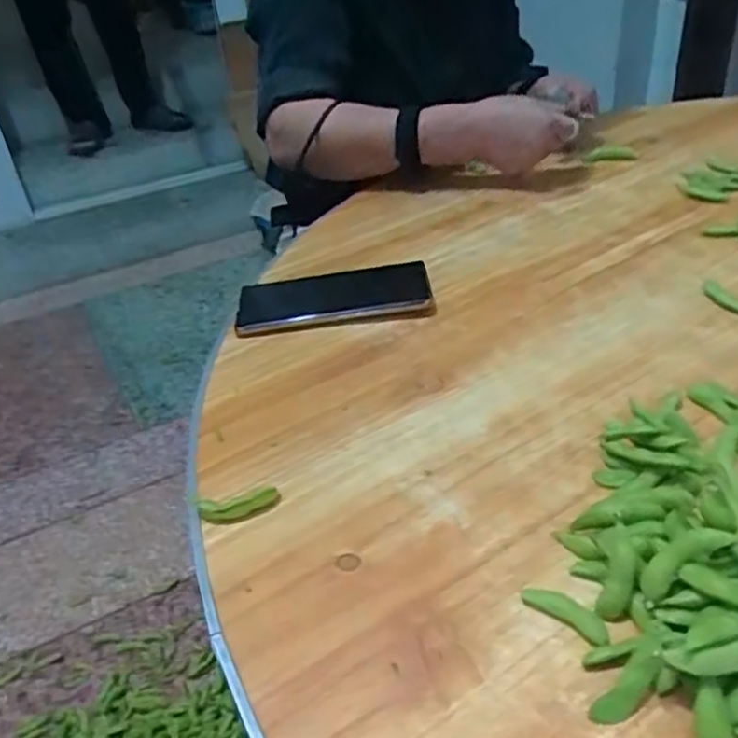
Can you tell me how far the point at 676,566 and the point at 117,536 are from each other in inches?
49.73

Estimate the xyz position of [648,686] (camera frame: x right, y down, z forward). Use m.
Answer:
(0.123, 0.140, 0.308)

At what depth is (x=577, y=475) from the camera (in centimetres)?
42.2

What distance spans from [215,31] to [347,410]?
1.179 meters

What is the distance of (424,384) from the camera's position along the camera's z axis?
50.4 centimetres

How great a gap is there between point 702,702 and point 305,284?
444 millimetres

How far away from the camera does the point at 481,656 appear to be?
33.1 centimetres

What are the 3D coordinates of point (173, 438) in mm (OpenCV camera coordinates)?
(-438, 155, 1567)

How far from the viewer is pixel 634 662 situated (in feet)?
1.012

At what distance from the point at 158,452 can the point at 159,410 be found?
12.8 cm

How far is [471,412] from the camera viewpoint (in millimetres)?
475

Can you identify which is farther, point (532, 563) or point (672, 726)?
point (532, 563)

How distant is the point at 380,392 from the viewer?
1.663 ft

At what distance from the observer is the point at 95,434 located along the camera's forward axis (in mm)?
1585

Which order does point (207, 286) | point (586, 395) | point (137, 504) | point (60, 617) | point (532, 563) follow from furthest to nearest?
1. point (207, 286)
2. point (137, 504)
3. point (60, 617)
4. point (586, 395)
5. point (532, 563)

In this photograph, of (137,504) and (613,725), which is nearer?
(613,725)

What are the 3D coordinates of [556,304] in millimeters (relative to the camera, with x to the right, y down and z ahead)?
(154, -53, 578)

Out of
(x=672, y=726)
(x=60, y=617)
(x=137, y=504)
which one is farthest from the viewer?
(x=137, y=504)

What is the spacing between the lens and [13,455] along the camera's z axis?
152.7 centimetres

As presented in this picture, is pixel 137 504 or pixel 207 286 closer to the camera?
pixel 137 504

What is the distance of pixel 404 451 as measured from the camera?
457mm

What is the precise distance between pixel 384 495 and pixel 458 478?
4.7cm

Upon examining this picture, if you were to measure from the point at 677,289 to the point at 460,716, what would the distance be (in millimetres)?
405
